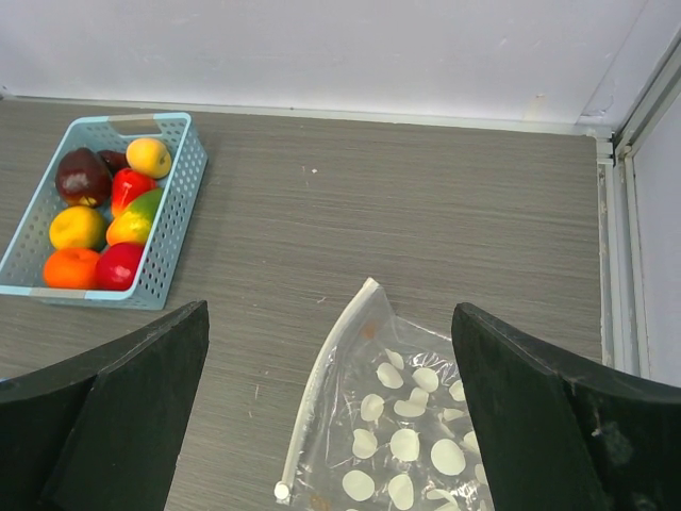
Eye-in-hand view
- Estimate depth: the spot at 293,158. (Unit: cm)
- 65.7 cm
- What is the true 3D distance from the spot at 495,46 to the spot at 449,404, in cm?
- 45.5 cm
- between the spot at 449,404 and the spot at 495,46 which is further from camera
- the spot at 495,46
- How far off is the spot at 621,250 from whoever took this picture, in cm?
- 51.9 cm
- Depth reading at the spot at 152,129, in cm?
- 64.4 cm
